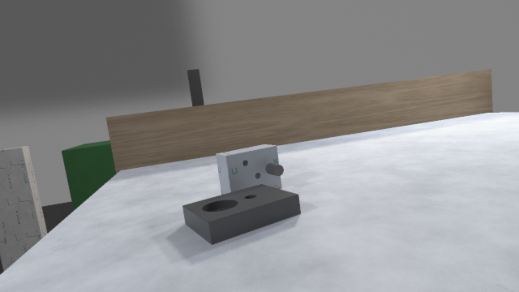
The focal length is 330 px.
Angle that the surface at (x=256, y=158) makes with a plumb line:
0°
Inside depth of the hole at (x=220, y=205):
0.9 cm
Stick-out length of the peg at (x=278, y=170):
2.3 cm
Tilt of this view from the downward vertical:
83°
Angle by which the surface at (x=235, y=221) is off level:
90°
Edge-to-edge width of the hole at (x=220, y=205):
3.9 cm
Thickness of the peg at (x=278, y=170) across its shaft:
1.6 cm
